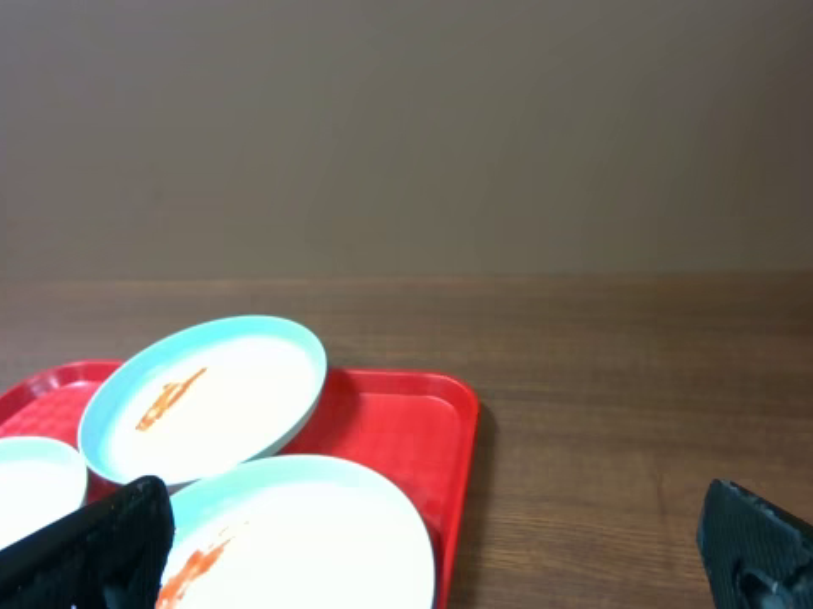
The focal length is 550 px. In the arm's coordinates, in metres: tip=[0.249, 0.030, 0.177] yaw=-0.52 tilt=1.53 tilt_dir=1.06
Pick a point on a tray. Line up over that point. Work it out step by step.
Tray: pixel (444, 420)
Spot straight below the gripper: below the picture
Offset right in the picture ≈ -0.010 m
Offset up in the picture ≈ 0.253 m
Picture right, in the arm's axes = (cos(yaw), sin(yaw)) = (cos(-0.52), sin(-0.52)) = (0.868, -0.497)
Picture up, in the arm's axes = (-sin(yaw), cos(yaw)) = (0.497, 0.868)
Move = offset right × picture right + offset up × picture up = -0.010 × (0.868, -0.497) + 0.253 × (0.497, 0.868) = (0.117, 0.225) m
New position = tip + move = (0.249, 0.030) + (0.117, 0.225) = (0.366, 0.255) m
Distance to move = √(0.117² + 0.225²) = 0.254 m
Lined up before the move (within 0.02 m)? 0.254 ≥ 0.02, so no
